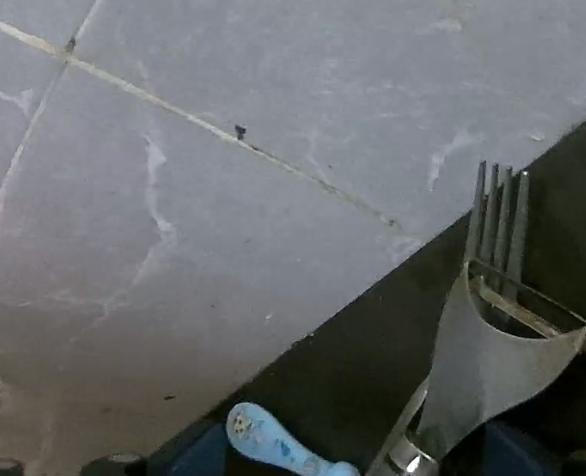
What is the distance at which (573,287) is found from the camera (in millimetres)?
156

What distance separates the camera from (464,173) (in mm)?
172

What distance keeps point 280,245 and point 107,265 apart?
0.060m

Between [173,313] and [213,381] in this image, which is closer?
[173,313]

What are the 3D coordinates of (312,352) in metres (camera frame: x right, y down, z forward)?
(0.008, 0.049, 0.242)

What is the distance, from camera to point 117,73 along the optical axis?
5.29 inches

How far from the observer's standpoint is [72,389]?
0.250 metres

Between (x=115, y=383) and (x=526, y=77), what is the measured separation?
0.212 m

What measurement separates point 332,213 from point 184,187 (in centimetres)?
4.7

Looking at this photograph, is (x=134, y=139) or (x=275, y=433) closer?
(x=134, y=139)

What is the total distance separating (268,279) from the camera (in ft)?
0.665

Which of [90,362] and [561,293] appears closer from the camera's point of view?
[561,293]

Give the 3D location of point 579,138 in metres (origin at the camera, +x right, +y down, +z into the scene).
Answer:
(0.094, -0.035, 0.170)

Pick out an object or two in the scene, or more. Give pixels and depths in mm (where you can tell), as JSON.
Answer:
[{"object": "steel peeler", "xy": [496, 366]}, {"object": "small blue patterned handle", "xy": [283, 447], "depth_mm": 225}, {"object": "fork", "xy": [500, 199], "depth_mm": 175}]

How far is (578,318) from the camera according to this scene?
0.490 ft

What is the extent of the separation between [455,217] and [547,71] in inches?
2.44

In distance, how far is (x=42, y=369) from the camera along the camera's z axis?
0.771 ft

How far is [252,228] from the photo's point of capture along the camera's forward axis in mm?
183
